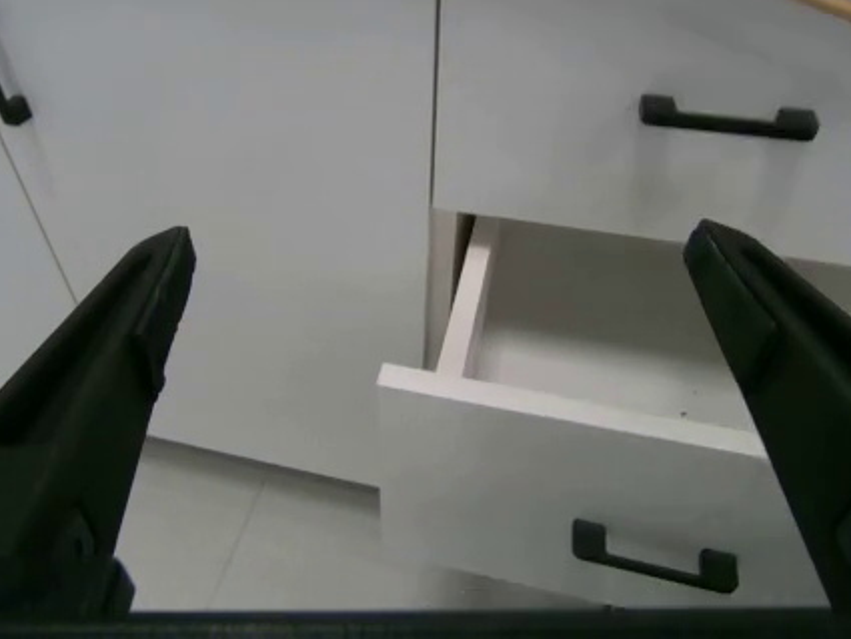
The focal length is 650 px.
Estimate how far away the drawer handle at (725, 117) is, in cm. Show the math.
Real size ≈ 10.7 cm
Endpoints: (639, 109), (818, 126)
Size in pixels = √((818 - 639)² + (126 - 109)²) = 180 px
Depth = focal length · real size / size in pixels = 650 · 10.7 / 180 = 38.6 cm
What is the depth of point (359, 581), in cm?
81.6
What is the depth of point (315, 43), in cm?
45.1
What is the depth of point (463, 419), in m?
0.399
